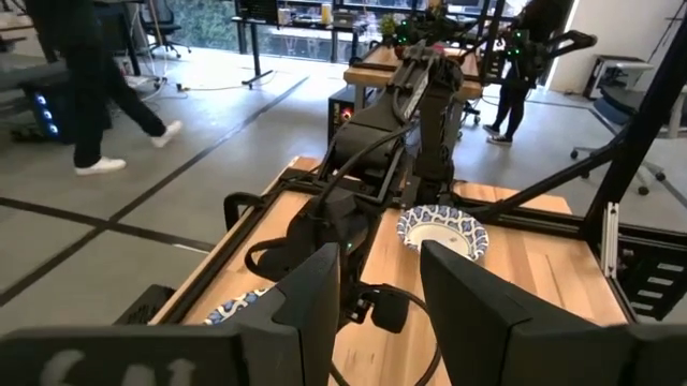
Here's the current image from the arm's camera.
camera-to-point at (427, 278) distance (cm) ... 10
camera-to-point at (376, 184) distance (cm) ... 35
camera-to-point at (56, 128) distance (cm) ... 311
